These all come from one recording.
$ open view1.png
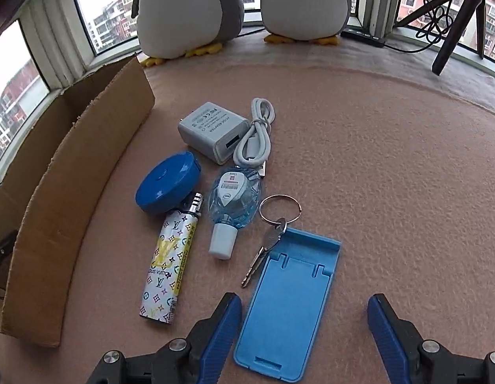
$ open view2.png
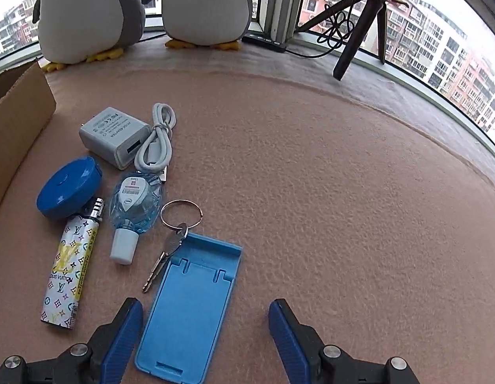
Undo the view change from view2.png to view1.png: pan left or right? right
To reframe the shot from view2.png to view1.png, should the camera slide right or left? left
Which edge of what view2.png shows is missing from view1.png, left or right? right
